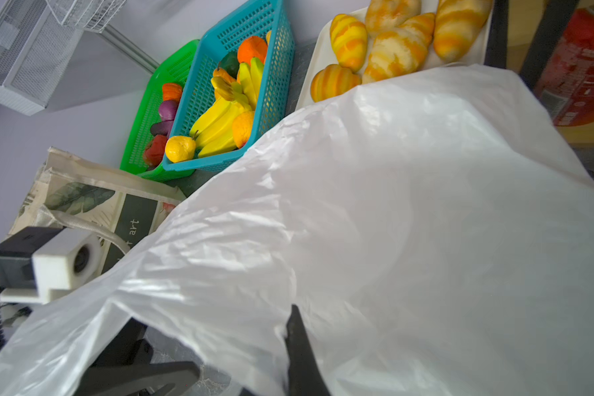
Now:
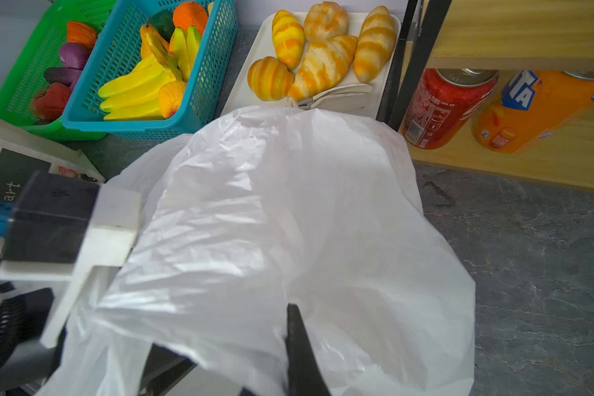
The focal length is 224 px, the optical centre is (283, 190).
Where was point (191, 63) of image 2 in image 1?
[256, 91]
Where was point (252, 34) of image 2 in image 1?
[310, 48]
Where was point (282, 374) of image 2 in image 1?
on the gripper
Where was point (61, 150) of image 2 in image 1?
[164, 189]
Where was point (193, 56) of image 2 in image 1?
[257, 84]
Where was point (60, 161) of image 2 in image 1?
[163, 198]
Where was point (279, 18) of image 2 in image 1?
[337, 23]
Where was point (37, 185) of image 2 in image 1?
moved
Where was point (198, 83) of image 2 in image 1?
[264, 109]
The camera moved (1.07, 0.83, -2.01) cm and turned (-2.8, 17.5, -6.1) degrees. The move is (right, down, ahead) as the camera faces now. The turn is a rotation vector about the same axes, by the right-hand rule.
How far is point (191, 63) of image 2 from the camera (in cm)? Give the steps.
Same point in image 1: (256, 91)
Lens distortion: small, but non-square pixels can throw off triangulation
Depth by eye ≈ 39.2 cm
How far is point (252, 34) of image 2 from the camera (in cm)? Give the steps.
Same point in image 1: (310, 48)
Lens distortion: small, but non-square pixels can throw off triangulation
Depth by eye ≈ 48.4 cm
